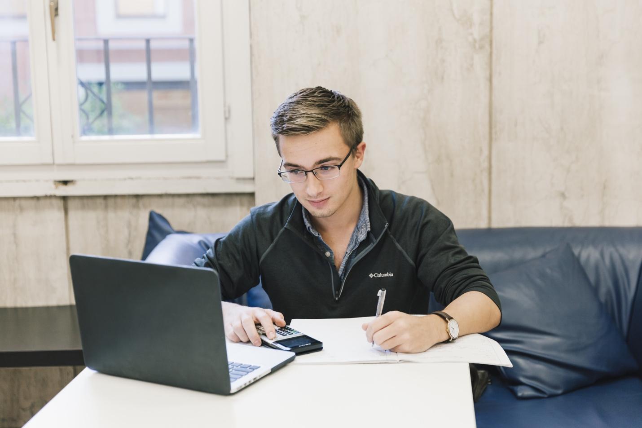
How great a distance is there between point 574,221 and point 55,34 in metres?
2.22

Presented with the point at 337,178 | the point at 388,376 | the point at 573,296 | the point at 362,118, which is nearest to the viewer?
the point at 388,376

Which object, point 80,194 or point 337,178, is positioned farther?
point 80,194

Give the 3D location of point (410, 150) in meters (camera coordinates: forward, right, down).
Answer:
(2.49, 0.36, -0.26)

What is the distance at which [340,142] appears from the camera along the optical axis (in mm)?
1685

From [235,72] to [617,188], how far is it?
63.0 inches

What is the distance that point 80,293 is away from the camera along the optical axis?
1.17 metres

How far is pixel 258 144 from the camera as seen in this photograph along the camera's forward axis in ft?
8.23

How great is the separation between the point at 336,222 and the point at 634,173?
4.48 feet

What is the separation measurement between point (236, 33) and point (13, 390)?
181 centimetres

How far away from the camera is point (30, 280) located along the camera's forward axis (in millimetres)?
2604

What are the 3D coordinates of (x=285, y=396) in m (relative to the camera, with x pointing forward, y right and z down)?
(1.08, -0.06, 0.32)

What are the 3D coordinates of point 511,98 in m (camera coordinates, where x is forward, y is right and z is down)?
(2.45, 0.75, -0.46)

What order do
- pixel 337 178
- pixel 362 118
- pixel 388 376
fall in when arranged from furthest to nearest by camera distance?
pixel 362 118
pixel 337 178
pixel 388 376

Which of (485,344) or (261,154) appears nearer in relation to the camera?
(485,344)

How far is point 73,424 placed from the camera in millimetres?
1002

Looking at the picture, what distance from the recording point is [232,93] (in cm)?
253

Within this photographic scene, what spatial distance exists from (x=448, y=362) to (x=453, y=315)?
19 centimetres

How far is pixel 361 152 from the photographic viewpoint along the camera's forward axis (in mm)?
1809

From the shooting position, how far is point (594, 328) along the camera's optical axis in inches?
79.0

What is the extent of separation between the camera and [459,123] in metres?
2.47

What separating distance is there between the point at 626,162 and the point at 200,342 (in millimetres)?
2027

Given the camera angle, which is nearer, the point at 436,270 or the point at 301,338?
the point at 301,338
